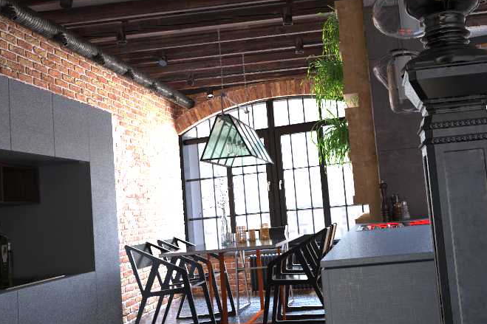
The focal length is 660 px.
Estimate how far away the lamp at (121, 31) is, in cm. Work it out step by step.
Edge pixels: (122, 20), (122, 44)
Real size ≈ 20.4 cm
Size in the image = 44 - 20 = 24 px
Depth = focal length * real size / size in the image = 660 * 20.4 / 24 = 561.0 cm
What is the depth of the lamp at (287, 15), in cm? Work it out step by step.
Edge pixels: (286, 3), (288, 25)
Real size ≈ 19.3 cm
Size in the image = sqrt((288 - 286)^2 + (25 - 3)^2) = 22 px
Depth = focal length * real size / size in the image = 660 * 19.3 / 22 = 579.0 cm
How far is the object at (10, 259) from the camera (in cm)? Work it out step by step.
Edge pixels: (9, 239), (11, 279)
Real size ≈ 26.7 cm
Size in the image = sqrt((11 - 9)^2 + (279 - 239)^2) = 40 px
Depth = focal length * real size / size in the image = 660 * 26.7 / 40 = 440.6 cm
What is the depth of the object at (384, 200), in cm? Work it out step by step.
Edge pixels: (383, 182), (386, 222)
Real size ≈ 28.0 cm
Size in the image = sqrt((386 - 383)^2 + (222 - 182)^2) = 40 px
Depth = focal length * real size / size in the image = 660 * 28.0 / 40 = 462.0 cm
